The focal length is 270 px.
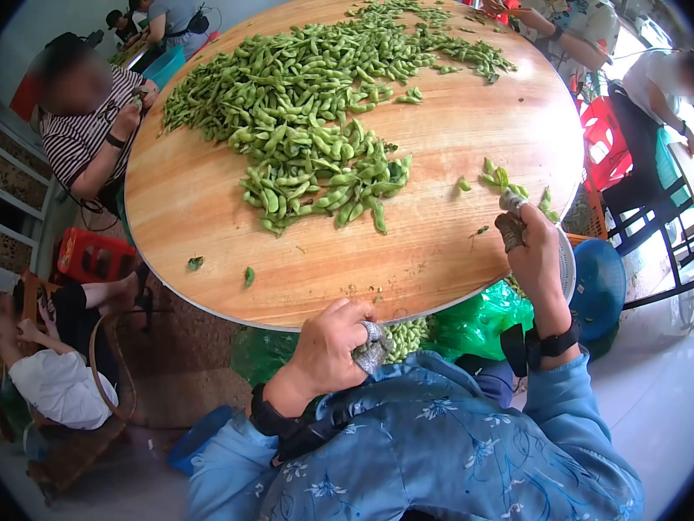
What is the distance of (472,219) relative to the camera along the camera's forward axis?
32.7cm

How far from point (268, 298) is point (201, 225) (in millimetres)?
183

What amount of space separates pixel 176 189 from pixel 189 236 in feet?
0.419

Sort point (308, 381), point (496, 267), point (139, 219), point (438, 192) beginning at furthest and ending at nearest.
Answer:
point (139, 219), point (438, 192), point (496, 267), point (308, 381)

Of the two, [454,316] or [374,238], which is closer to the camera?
[374,238]

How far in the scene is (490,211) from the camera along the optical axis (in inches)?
12.87

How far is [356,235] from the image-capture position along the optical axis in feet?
1.140

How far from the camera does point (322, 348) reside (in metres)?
0.245

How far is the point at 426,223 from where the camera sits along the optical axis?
33.5 cm

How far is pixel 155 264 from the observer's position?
1.293 feet

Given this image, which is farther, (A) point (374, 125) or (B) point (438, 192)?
(A) point (374, 125)

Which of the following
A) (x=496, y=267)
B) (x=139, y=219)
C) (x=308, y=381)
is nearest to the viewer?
(x=308, y=381)

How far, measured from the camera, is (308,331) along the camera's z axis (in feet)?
0.889

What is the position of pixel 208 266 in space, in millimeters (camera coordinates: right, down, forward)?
(-212, 10, 370)

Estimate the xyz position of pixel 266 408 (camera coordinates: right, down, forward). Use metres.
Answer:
(-0.086, 0.160, 0.246)

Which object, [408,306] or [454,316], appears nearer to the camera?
[408,306]

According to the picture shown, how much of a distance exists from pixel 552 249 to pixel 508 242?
52 mm

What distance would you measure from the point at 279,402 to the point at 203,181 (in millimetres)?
397

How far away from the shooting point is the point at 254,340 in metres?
0.538

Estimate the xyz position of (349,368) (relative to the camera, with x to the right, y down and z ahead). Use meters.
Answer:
(0.003, 0.106, 0.250)

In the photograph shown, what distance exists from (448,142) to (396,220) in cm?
16.1

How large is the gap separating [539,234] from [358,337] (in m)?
0.211

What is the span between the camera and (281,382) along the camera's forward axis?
0.255m
